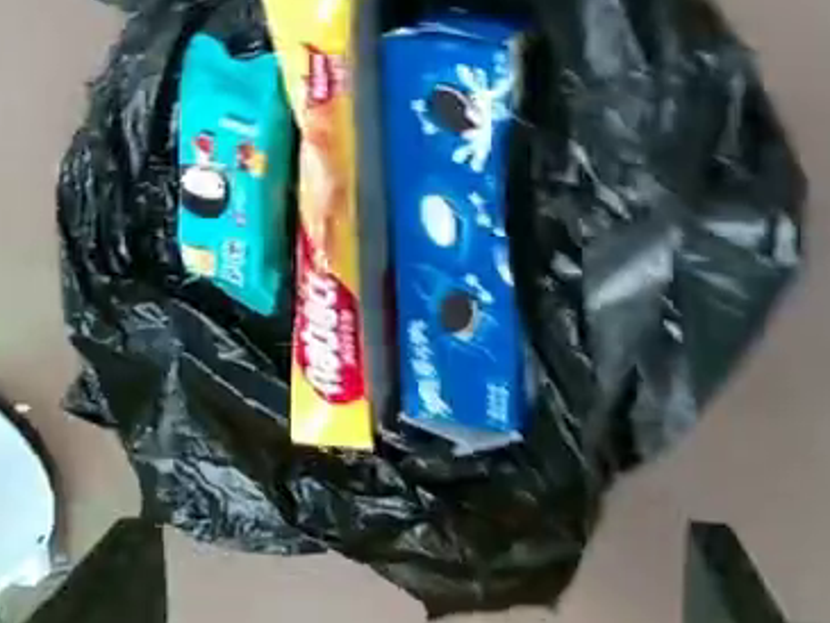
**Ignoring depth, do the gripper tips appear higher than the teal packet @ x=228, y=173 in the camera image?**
no

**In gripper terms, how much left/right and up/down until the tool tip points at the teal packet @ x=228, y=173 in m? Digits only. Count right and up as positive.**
(-0.114, 0.052)

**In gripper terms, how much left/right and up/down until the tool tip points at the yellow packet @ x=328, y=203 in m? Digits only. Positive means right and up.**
(-0.050, 0.045)

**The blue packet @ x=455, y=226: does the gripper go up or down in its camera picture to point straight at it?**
up

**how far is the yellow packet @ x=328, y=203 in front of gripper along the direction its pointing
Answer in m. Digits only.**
0.178

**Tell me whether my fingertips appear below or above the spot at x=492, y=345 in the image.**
below

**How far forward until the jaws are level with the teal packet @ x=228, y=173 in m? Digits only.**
0.268

